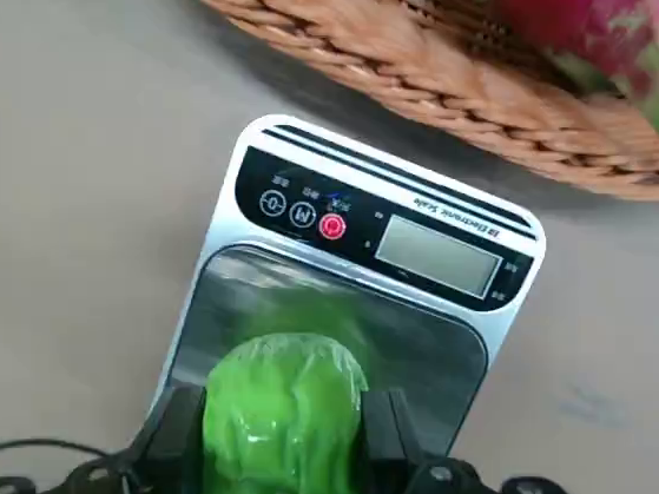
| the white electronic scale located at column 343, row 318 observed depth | 21.3 cm. |
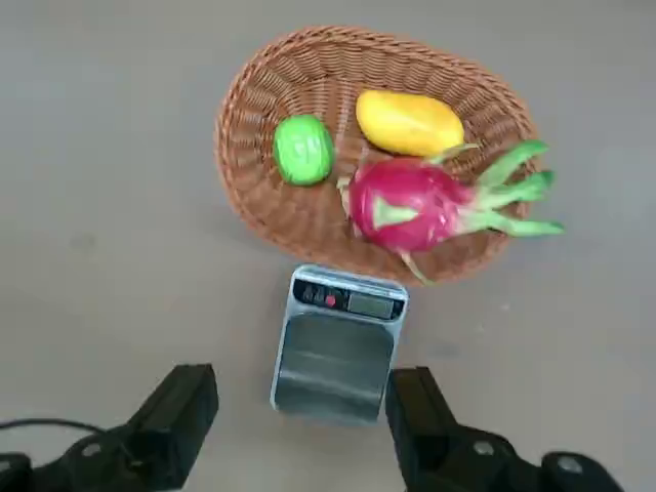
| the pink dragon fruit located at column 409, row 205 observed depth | 37.0 cm. |
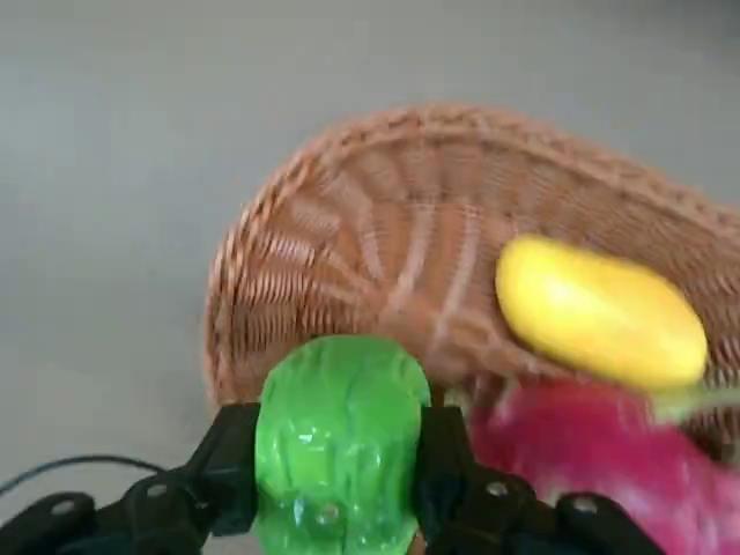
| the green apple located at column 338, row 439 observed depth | 11.1 cm. |
